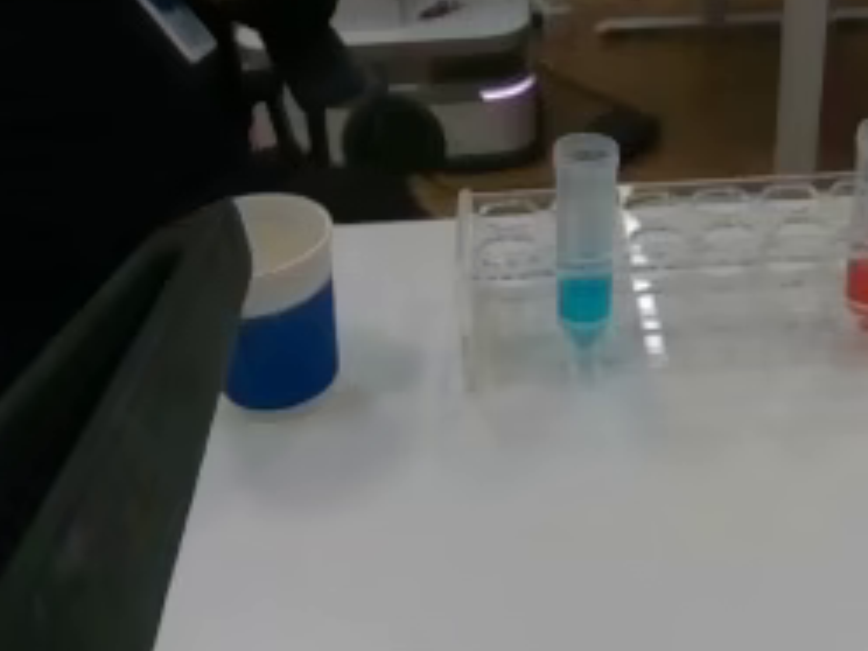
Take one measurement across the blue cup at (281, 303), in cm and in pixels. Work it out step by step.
Physical size ≈ 10.4 cm
Endpoints: (281, 197), (281, 411)
Size in the image = 411 - 197 = 214 px
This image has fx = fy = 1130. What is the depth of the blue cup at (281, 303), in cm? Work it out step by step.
Depth = focal length × physical size / size in the image = 1130 × 10.4 / 214 = 54.9 cm
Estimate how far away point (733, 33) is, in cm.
290.6
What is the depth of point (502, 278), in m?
0.642
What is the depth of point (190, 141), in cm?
98.0
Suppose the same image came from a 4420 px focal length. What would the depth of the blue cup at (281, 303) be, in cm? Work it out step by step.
Depth = focal length × physical size / size in the image = 4420 × 10.4 / 214 = 214.8 cm
